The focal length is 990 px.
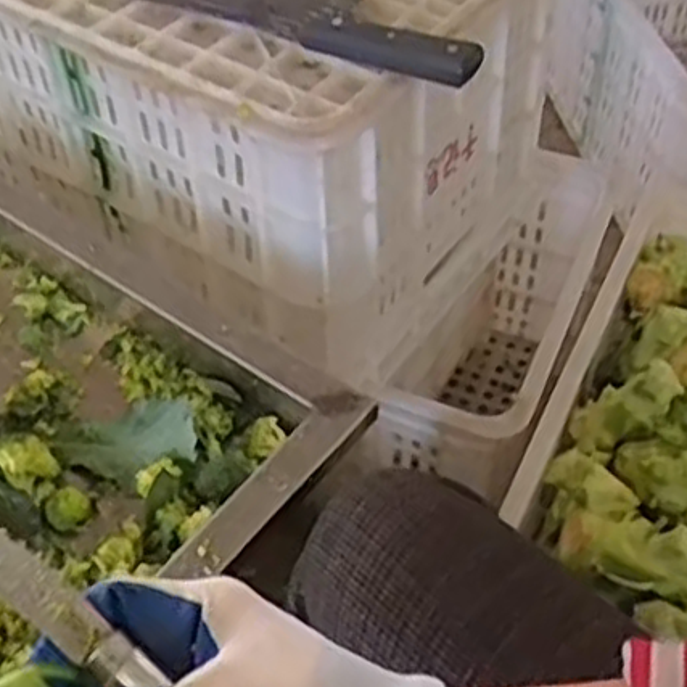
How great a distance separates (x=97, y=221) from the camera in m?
0.842

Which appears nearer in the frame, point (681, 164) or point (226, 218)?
point (226, 218)

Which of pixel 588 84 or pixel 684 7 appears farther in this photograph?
pixel 684 7

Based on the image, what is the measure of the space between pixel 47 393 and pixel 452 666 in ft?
1.120

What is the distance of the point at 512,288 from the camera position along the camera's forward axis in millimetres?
1159

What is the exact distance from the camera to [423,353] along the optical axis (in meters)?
0.947

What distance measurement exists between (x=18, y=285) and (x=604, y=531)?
18.04 inches

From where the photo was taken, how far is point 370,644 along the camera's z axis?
46.2cm

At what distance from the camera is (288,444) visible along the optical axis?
1.842ft

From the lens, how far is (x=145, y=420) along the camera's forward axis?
626 millimetres

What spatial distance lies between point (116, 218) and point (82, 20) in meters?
0.173

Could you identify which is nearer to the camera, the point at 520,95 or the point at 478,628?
the point at 478,628

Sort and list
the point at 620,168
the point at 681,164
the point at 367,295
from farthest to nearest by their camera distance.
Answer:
the point at 620,168 > the point at 681,164 > the point at 367,295

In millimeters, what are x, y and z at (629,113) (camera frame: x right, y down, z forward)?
(374, -301, 1283)

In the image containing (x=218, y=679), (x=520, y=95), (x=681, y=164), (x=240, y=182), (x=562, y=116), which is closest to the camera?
(x=218, y=679)

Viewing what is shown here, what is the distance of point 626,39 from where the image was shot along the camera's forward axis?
1250 millimetres

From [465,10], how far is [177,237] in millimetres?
279

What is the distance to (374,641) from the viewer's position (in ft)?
1.516

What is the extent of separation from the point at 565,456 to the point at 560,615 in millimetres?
346

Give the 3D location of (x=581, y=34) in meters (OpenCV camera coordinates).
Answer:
(0.345, -0.447, 1.414)

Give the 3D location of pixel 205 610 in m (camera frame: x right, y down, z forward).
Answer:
(-0.049, 0.095, 0.356)

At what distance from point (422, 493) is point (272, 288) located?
0.279 m

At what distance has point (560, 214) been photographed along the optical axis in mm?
1063
